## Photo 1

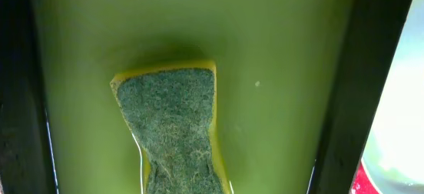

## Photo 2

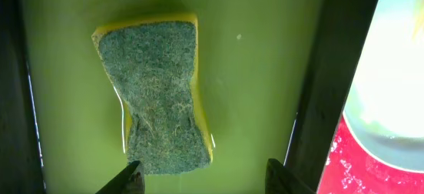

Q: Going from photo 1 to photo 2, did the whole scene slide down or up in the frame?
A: up
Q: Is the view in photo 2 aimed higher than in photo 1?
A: no
